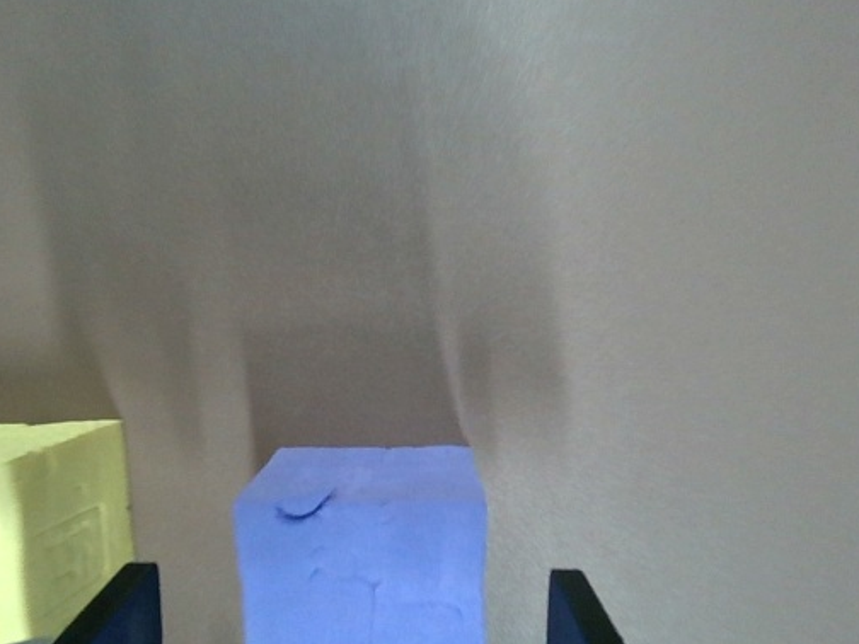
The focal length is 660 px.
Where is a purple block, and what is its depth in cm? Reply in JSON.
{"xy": [360, 540], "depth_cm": 14.3}
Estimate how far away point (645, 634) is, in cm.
21.3
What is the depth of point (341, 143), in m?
0.206
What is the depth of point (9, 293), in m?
0.216
